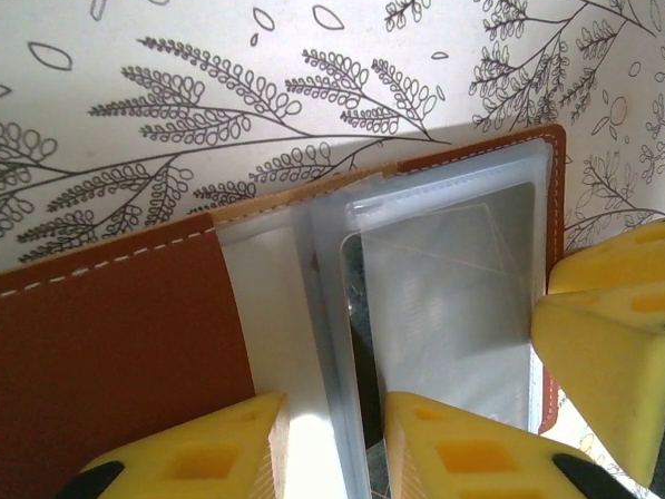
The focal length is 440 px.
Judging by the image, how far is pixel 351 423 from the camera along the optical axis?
0.316 feet

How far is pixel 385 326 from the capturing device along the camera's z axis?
0.095 m

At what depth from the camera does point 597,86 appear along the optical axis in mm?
130

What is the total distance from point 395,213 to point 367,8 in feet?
0.136

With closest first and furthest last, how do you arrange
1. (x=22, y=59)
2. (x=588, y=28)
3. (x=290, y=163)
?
(x=22, y=59) → (x=290, y=163) → (x=588, y=28)

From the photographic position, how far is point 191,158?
76 mm

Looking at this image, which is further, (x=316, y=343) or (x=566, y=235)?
(x=566, y=235)

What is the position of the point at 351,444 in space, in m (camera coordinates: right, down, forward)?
(0.004, 0.045, 0.099)

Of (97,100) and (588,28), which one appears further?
(588,28)

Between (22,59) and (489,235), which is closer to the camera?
(22,59)

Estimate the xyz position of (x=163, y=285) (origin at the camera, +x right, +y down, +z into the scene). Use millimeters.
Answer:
(-28, 6, 71)

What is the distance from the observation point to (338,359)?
94 mm

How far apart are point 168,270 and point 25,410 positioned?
2.9 centimetres

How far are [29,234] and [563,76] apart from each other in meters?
0.132

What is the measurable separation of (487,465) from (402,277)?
0.128ft

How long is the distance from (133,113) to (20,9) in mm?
19

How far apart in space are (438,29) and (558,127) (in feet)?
0.168

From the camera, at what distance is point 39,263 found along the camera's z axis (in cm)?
6.2

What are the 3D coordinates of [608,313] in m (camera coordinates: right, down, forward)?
(0.058, 0.013, 0.090)

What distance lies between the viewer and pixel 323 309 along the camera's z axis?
0.091m

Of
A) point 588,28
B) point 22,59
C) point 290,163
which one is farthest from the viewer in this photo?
point 588,28

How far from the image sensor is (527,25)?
0.110 metres

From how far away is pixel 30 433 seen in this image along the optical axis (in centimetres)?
6.4
